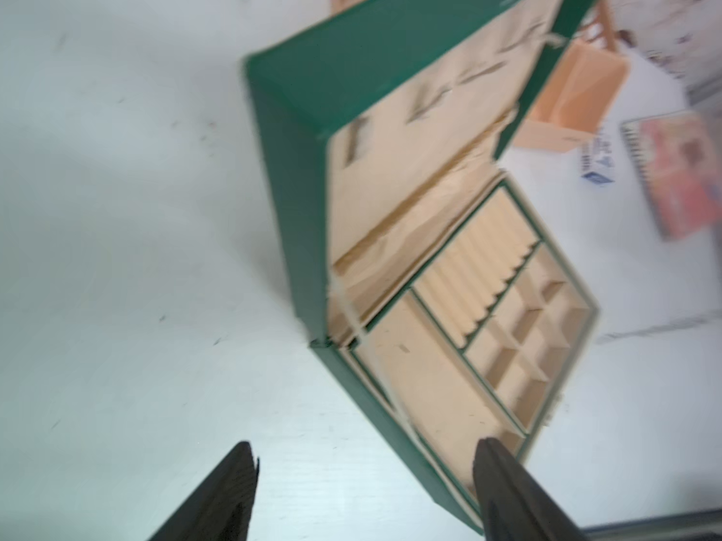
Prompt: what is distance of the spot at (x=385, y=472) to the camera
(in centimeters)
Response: approximately 26.8 centimeters

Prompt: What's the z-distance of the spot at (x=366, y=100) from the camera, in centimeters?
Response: approximately 7.7 centimeters

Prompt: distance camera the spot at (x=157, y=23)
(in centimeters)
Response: approximately 27.0 centimeters

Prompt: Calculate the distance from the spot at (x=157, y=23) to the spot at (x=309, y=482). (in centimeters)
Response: approximately 36.0 centimeters

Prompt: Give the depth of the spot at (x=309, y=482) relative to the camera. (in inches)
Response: approximately 9.6 inches

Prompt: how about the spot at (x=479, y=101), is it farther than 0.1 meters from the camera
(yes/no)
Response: yes

